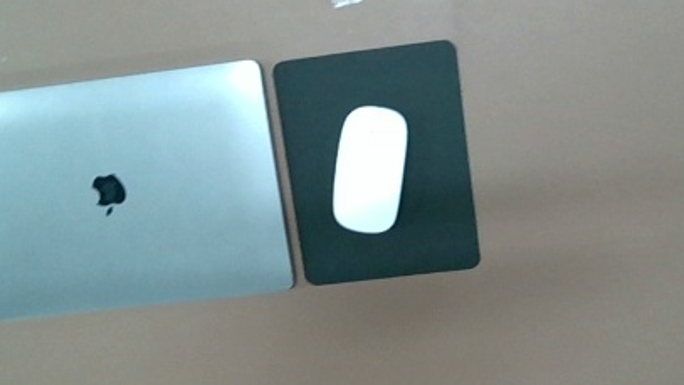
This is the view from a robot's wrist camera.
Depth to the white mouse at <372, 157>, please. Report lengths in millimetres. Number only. 579
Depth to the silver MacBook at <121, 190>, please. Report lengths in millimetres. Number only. 590
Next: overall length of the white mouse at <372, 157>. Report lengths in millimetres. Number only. 115
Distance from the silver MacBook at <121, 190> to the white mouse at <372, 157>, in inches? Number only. 9.1
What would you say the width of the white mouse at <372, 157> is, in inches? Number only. 2.3
